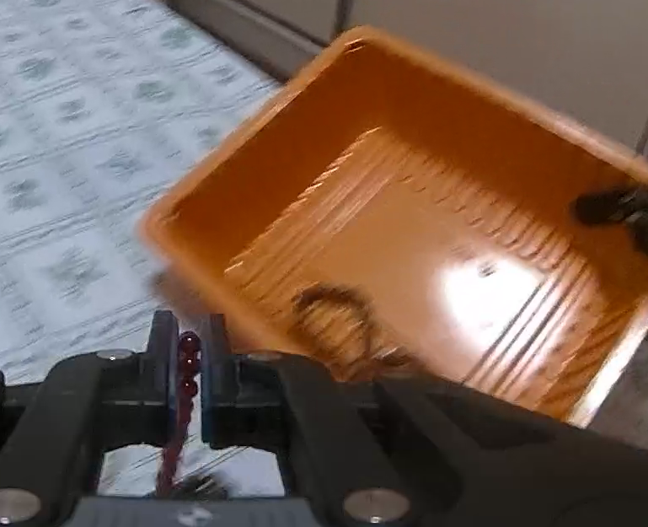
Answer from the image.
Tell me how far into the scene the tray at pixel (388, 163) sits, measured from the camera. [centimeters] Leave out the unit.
43.7

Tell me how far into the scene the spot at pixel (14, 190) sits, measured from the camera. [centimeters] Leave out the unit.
42.4

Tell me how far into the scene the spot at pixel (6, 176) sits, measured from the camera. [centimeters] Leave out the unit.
43.6

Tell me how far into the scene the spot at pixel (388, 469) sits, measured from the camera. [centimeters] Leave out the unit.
7.4

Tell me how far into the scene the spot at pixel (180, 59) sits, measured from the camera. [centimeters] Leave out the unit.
62.6

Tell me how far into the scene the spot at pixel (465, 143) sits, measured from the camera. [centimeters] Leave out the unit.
40.0

